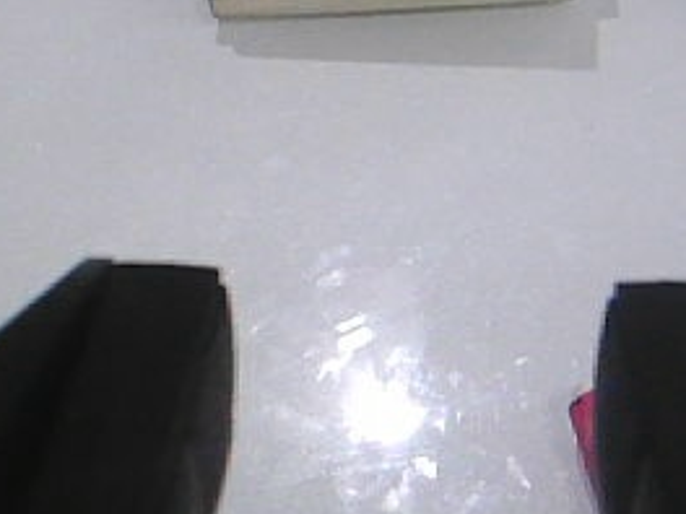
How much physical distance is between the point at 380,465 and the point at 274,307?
7.1 centimetres

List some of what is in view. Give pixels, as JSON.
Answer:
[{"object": "pink marker", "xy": [583, 429]}]

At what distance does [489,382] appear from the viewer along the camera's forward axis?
16.67 inches

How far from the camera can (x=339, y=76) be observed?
512 mm

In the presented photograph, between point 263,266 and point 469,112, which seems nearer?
point 263,266

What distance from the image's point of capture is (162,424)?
98 millimetres

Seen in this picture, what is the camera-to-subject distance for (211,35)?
53.5cm

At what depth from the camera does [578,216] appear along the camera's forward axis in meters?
0.458

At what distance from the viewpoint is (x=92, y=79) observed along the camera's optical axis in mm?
528

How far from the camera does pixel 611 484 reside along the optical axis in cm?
10.7

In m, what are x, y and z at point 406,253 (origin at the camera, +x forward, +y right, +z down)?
(0.458, 0.023, -0.001)

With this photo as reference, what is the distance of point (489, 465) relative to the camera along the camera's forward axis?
0.408 m

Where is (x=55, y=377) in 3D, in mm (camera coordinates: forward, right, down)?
(100, -21, 9)

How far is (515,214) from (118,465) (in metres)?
0.378

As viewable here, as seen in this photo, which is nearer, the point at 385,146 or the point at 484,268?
the point at 484,268

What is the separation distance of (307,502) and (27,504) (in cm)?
32.3

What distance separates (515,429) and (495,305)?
1.84 inches
